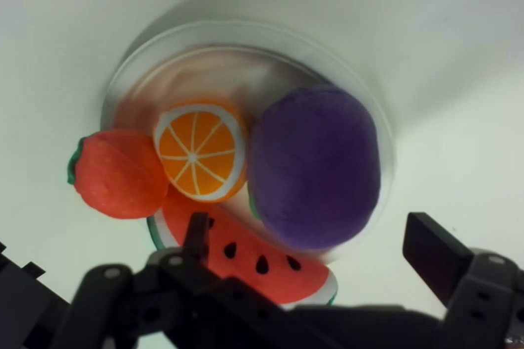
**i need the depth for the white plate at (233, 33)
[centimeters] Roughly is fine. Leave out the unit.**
19

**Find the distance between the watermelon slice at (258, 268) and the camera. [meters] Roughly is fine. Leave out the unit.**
0.22

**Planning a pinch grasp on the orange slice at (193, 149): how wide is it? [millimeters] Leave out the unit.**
46

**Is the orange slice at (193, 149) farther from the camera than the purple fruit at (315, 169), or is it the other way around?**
orange slice

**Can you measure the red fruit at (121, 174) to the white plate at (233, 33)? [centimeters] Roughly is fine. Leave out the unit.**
9

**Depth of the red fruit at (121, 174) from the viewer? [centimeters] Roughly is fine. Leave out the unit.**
19

